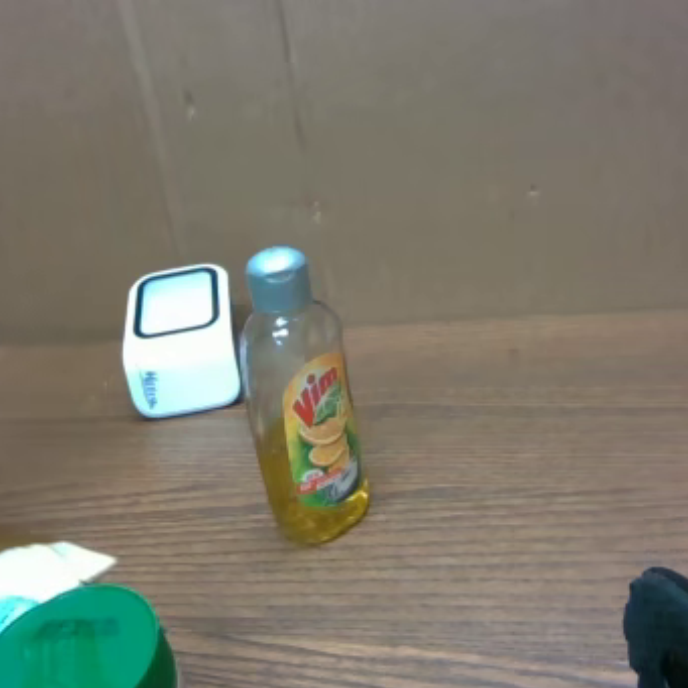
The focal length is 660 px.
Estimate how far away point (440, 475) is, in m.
0.411
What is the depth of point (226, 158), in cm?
60.1
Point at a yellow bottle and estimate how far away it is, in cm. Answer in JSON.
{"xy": [291, 341], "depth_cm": 33.0}
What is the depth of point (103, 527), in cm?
41.7
